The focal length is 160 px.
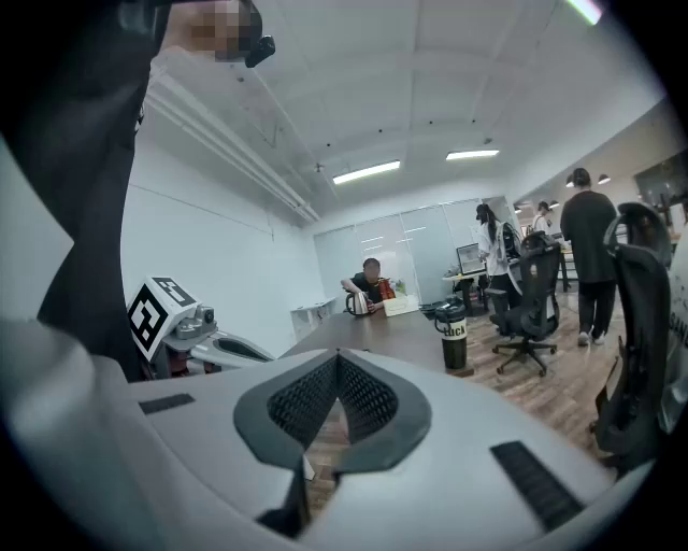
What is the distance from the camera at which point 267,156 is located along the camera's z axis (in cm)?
249.0

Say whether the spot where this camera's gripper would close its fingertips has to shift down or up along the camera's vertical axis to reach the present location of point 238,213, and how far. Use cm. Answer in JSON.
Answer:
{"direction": "up", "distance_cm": 88.1}

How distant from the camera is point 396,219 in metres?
3.564

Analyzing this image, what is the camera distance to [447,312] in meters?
0.384

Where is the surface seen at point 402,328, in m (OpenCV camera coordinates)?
(0.345, 0.326, 0.850)

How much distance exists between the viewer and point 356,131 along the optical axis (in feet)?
8.239

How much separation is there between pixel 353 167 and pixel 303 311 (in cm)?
328.7

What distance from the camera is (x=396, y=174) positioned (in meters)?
3.549

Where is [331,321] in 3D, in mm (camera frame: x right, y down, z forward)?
(-82, 442, 1380)

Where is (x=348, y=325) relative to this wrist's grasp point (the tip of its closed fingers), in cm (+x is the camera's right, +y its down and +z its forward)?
(6.5, 35.3, 105.6)

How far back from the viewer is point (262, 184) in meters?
2.191

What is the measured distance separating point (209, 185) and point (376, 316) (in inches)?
97.19

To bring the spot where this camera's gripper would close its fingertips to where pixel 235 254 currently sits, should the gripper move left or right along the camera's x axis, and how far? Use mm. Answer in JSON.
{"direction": "left", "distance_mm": 1377}

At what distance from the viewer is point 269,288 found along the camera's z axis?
7.895 feet

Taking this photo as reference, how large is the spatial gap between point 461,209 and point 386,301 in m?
3.638

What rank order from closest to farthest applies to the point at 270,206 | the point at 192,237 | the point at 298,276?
the point at 192,237
the point at 270,206
the point at 298,276

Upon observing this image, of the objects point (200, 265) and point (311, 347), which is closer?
point (311, 347)

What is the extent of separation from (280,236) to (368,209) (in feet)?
6.964

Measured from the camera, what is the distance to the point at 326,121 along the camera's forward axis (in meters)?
2.203

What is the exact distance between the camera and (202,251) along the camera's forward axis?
4.797 ft

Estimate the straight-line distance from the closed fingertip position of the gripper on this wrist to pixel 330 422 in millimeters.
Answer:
434

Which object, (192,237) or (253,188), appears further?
(253,188)

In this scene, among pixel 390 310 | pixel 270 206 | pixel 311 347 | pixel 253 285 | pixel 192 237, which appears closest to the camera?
pixel 311 347

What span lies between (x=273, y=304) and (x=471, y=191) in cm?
496.1

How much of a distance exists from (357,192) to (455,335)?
157.68 inches

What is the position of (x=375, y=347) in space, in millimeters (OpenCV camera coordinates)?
(161, 356, 706)

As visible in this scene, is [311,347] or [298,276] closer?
[311,347]
